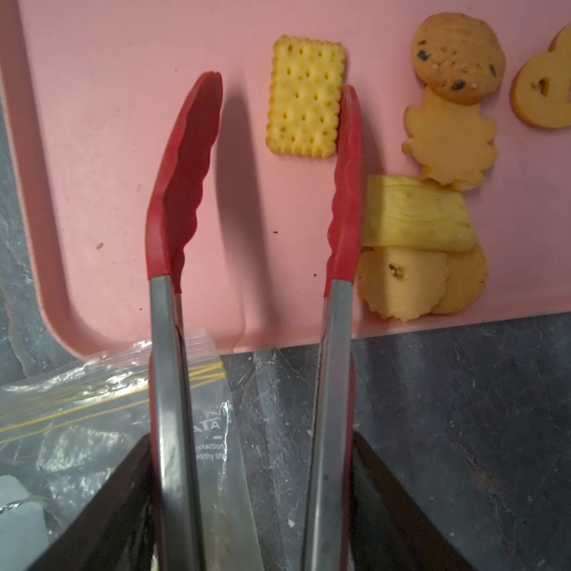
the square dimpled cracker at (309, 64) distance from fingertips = 0.15 m
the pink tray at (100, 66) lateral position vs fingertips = 0.07 m to the left
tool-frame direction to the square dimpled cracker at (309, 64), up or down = up
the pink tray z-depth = 0.15 m
